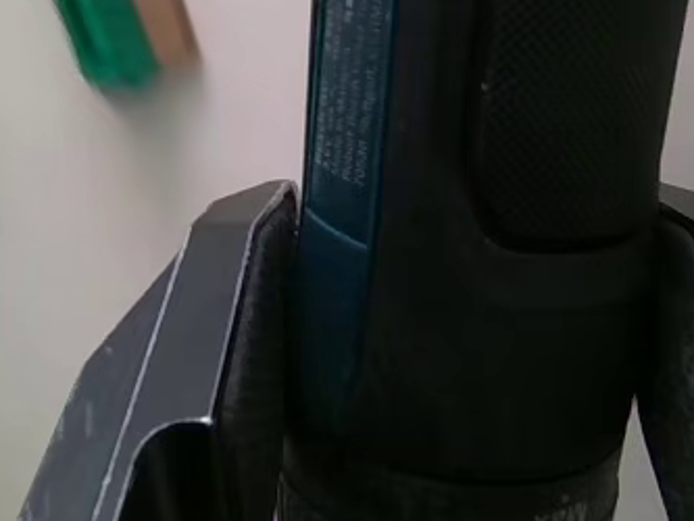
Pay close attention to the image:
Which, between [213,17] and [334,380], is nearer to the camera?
[334,380]

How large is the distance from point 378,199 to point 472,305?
0.040ft

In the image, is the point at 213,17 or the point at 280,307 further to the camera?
the point at 213,17

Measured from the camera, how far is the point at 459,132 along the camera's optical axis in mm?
66

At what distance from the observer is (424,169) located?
0.068m

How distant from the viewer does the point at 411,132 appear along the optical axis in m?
0.067

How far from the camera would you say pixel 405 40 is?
65 mm

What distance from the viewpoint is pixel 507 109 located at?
66 mm

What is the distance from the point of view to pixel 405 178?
69mm

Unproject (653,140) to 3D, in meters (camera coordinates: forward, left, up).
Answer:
(0.071, -0.027, 0.011)

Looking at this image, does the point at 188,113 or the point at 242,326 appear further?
the point at 188,113

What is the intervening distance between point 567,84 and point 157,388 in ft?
0.132

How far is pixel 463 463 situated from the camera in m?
0.077

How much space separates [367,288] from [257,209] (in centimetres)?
1.6

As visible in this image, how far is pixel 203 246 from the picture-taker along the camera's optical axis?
7.5cm

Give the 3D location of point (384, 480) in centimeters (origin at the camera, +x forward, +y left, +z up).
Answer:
(7.9, -0.3, -2.0)

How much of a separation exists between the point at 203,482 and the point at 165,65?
0.129 metres

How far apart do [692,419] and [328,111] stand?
0.137 feet

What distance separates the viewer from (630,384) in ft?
0.270

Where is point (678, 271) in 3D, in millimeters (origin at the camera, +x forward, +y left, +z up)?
(76, -31, -1)

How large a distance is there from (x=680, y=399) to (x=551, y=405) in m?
0.012
